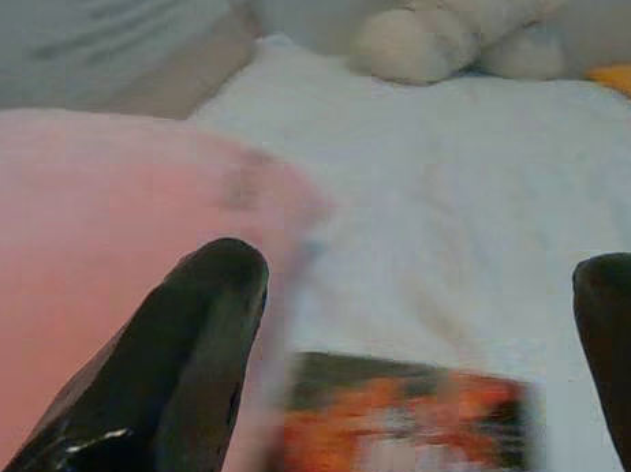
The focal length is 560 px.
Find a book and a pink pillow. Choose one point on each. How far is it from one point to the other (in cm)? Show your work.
Book: at (394, 460), depth ≈ 29.3 cm
Pink pillow: at (66, 212), depth ≈ 25.0 cm
Offset in the image plane ≈ 19.6 cm
Depth offset = 29.3 - 25.0 = 4.3 cm
Total distance = √(offset in the image plane² + depth offset²) = √(19.6² + 4.3²) = 20.1 cm
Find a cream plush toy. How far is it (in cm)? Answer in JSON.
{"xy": [478, 0], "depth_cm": 100.8}
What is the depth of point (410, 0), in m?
1.039
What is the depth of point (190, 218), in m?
0.276
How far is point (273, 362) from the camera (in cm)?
35.2
